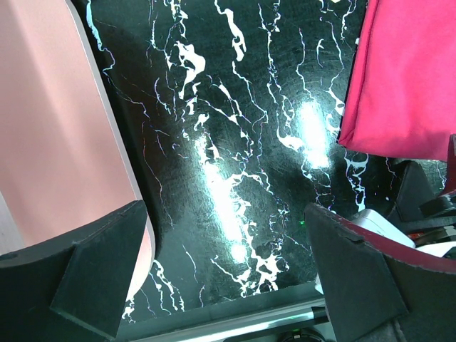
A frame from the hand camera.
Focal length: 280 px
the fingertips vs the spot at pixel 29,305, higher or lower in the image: Higher.
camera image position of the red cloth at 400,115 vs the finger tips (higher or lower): Higher.
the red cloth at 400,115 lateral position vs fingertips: Right: 16.9 cm.
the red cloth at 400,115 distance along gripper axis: 13.8 cm.
